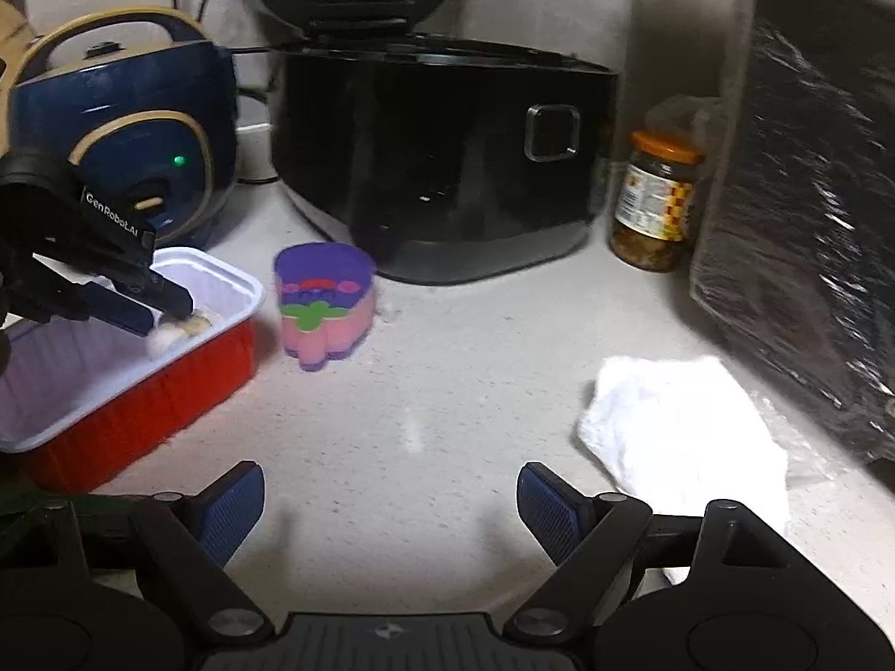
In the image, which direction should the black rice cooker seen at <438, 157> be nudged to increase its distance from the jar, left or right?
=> left
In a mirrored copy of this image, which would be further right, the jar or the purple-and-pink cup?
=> the purple-and-pink cup
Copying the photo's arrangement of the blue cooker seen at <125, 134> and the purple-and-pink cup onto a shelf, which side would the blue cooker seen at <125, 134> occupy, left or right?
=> left
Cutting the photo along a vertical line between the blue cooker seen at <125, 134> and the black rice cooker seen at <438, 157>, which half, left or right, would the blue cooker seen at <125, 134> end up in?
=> left
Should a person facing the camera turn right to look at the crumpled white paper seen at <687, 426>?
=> no
